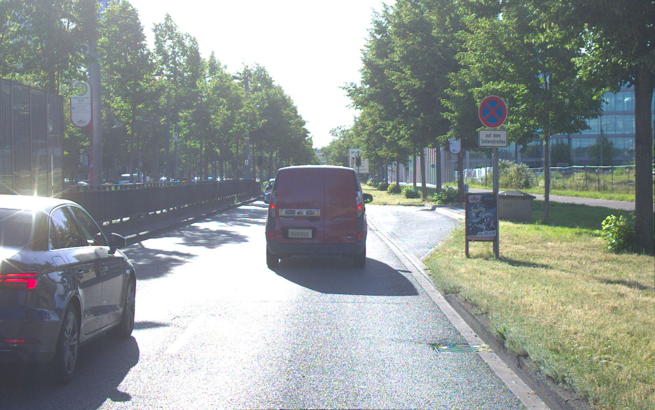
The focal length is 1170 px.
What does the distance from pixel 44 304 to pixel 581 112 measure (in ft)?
88.8

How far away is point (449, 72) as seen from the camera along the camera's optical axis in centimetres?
5221

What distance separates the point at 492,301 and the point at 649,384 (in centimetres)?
516

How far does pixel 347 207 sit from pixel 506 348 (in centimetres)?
886

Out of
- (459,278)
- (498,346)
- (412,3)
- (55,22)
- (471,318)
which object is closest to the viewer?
(498,346)

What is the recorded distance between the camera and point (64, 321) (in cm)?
854

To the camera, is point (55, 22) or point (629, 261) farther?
point (55, 22)

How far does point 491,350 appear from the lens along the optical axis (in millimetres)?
10965

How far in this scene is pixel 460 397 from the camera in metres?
8.56

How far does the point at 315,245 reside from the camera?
63.4 feet

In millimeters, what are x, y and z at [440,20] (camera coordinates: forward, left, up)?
(51857, -5128, 7931)

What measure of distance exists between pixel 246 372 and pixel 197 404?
1.34m

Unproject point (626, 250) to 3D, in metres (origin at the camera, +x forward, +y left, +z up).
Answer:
(24.09, -6.21, -1.02)

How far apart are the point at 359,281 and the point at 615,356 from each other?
8.81 metres

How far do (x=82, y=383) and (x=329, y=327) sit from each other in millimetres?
3941

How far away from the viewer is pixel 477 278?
16.1 metres

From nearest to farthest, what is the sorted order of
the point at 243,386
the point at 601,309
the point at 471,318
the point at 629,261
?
the point at 243,386
the point at 601,309
the point at 471,318
the point at 629,261

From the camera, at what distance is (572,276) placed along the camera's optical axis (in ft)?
55.1

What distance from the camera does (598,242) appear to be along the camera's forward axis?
25.9 meters

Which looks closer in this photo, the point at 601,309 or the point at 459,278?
the point at 601,309

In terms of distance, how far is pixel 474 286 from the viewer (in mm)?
14761

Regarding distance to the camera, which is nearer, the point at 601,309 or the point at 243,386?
the point at 243,386

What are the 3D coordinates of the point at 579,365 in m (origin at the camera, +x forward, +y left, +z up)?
(8.67, -1.89, -1.21)
